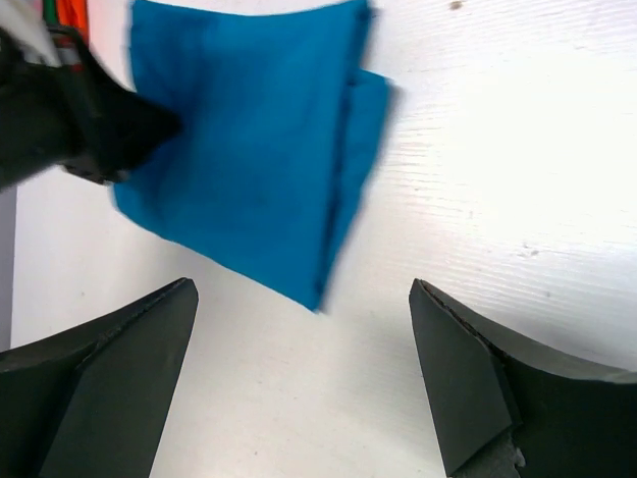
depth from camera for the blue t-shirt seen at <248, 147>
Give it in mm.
308 mm

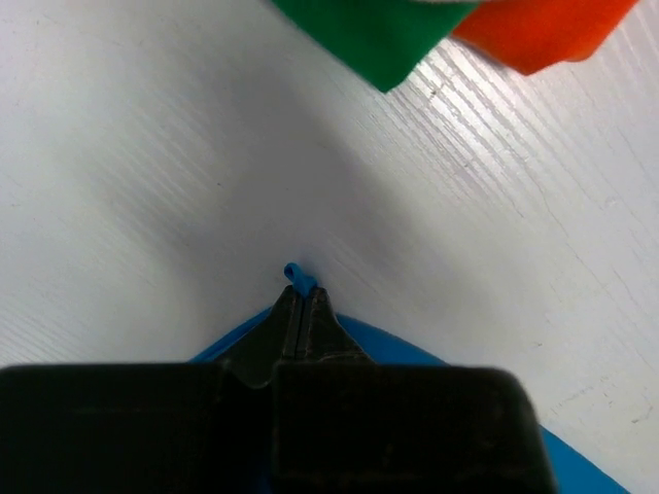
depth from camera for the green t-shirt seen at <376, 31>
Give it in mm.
101 mm

